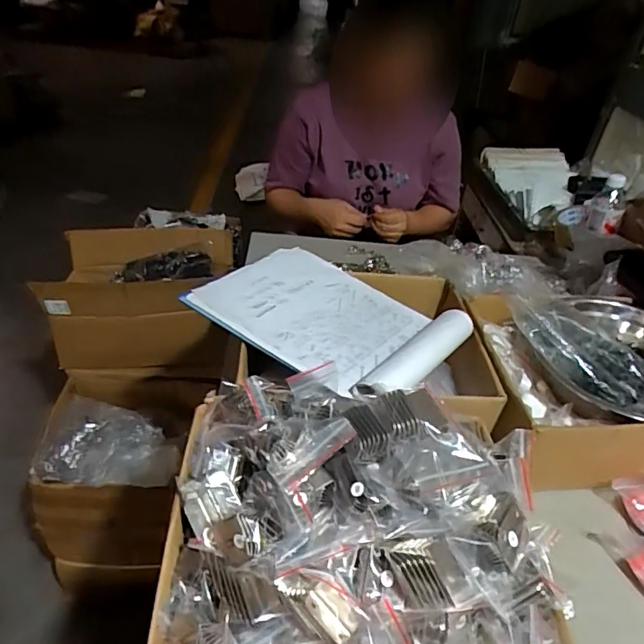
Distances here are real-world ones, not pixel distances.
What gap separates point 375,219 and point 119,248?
0.73 metres

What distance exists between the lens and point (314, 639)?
34.3cm

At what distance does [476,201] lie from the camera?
1450 millimetres

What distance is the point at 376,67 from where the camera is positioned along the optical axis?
83.1cm

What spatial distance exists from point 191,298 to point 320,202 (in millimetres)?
554

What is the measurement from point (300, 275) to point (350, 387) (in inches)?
9.48

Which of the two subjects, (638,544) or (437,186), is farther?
(437,186)

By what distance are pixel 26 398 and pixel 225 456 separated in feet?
5.43

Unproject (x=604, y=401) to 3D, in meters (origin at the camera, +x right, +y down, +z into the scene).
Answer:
(0.334, 0.094, 0.587)

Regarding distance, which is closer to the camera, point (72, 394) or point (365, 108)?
point (365, 108)

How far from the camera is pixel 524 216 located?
1.19 metres

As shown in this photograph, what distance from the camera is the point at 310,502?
1.211 ft

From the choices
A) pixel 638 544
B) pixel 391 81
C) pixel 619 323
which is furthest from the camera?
pixel 391 81

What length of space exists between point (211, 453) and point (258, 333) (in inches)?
6.86

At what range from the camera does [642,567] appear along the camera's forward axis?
534 mm

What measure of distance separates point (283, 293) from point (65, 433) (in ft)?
2.08

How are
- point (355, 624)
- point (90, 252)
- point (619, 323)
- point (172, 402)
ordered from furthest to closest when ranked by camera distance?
1. point (90, 252)
2. point (172, 402)
3. point (619, 323)
4. point (355, 624)

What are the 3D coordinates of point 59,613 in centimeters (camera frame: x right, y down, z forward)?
(-62.5, 69.6, 118.5)

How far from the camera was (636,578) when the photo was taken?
0.54m

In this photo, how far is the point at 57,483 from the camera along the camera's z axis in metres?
0.96

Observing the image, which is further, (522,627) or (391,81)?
(391,81)

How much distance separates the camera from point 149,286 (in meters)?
1.09

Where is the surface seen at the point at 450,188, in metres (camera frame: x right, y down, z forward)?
(0.291, -0.301, 1.120)
